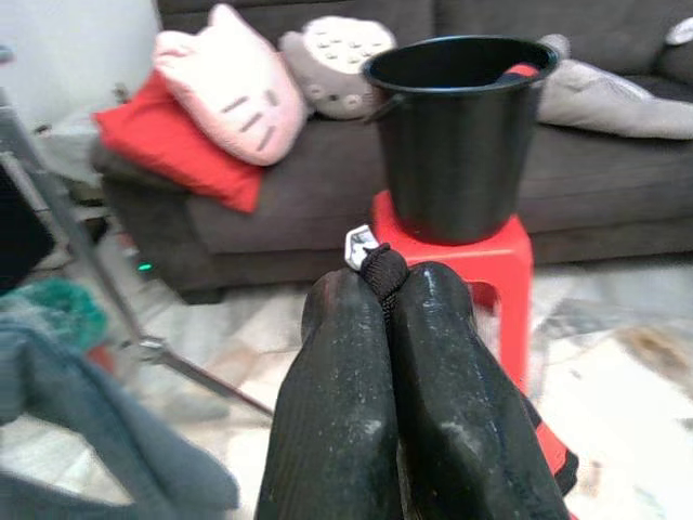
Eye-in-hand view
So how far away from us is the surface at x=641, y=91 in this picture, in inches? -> 39.1 inches
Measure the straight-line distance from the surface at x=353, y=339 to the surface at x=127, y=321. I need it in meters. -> 0.833 meters
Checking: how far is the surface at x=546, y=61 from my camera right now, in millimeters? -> 685 millimeters
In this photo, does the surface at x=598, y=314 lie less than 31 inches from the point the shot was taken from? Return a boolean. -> false
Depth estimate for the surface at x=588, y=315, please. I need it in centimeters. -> 115.0 centimeters
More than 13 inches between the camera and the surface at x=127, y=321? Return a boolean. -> true
